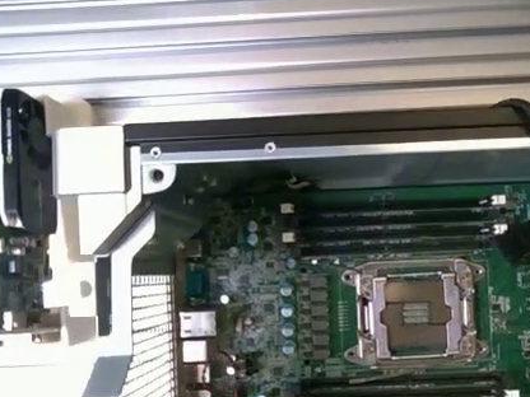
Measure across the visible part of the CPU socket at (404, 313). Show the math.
True size ≈ 8.2 cm
Endpoints: (359, 316), (473, 310)
Apparent size = √((473 − 359)² + (316 − 310)²) = 114 px
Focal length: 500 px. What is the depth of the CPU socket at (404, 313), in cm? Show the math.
Depth = focal length × true size ÷ apparent size = 500 × 8.2 ÷ 114 = 36.0 cm
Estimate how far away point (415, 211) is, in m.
0.364
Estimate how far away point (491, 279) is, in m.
0.363
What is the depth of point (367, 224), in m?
0.365
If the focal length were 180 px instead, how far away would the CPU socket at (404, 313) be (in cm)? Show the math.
Depth = focal length × true size ÷ apparent size = 180 × 8.2 ÷ 114 = 12.9 cm
